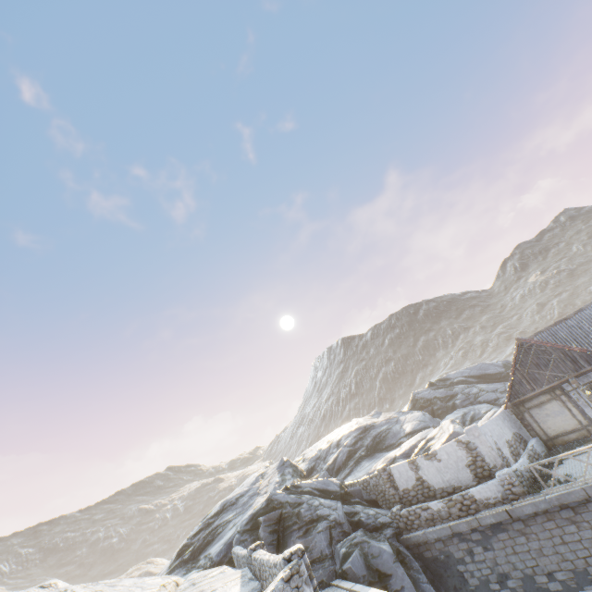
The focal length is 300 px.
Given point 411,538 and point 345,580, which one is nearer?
point 345,580

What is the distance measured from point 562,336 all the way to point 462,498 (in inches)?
594

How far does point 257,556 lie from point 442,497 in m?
10.2

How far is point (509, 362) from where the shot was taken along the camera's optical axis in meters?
39.5

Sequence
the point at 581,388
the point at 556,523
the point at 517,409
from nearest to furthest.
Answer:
the point at 556,523 < the point at 581,388 < the point at 517,409

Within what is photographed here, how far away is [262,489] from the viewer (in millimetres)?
23594

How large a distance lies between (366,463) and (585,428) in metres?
15.3

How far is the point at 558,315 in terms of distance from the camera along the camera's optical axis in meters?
68.6

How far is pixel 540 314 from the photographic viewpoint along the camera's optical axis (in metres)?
74.8

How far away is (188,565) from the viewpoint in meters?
21.7

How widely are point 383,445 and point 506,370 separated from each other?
62.7 ft

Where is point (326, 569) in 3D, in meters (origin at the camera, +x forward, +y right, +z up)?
(14.85, 1.55, -13.71)

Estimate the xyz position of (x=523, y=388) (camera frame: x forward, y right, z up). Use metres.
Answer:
(17.84, 13.69, -5.60)

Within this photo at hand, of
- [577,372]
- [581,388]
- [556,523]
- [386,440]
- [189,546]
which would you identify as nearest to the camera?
[556,523]

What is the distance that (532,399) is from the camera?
1770 cm

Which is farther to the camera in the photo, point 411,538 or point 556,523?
point 411,538

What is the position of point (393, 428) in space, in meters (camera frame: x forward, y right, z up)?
(30.05, 9.91, -13.47)

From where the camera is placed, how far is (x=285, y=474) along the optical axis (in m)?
24.8

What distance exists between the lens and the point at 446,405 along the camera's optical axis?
34250mm

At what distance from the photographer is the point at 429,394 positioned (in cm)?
3662

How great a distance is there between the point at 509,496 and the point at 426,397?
24.2 metres

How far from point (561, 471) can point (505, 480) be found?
3122 mm

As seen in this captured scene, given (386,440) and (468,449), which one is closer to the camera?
(468,449)
